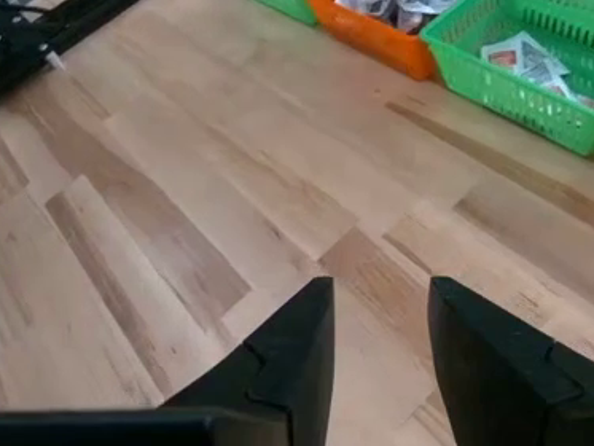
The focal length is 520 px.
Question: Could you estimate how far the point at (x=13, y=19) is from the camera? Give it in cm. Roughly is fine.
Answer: 65 centimetres

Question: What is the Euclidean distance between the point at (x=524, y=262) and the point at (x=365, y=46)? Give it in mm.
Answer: 241 millimetres

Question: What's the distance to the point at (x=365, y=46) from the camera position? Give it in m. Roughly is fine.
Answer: 0.45 metres

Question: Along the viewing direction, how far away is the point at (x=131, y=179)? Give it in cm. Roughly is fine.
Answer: 47 centimetres

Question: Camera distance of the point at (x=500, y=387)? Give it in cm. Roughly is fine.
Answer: 7 centimetres

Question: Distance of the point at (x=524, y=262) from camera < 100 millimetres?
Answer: No

